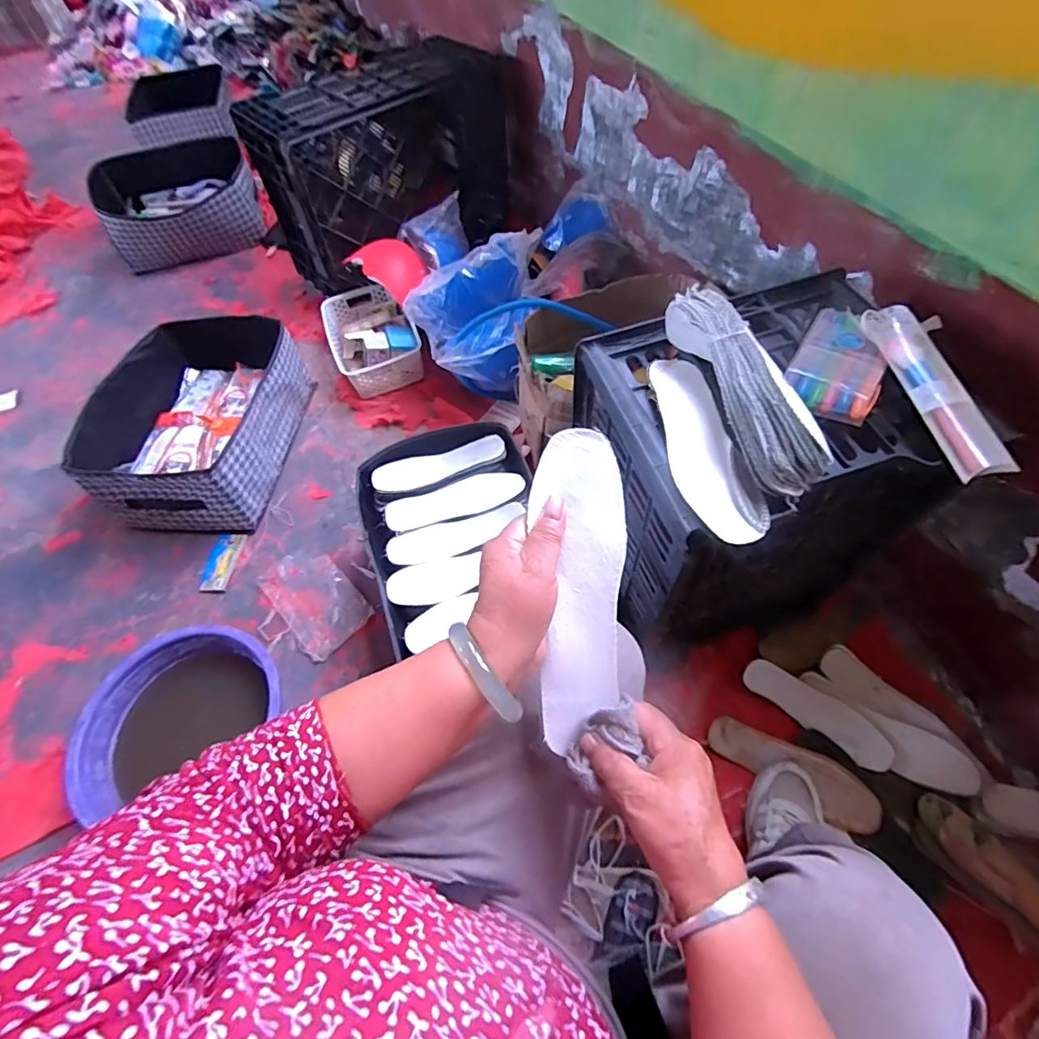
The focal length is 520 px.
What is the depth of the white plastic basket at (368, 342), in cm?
125.8
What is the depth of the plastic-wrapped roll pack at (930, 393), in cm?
48.7
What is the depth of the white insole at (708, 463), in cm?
48.8
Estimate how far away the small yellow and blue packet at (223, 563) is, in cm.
99.8
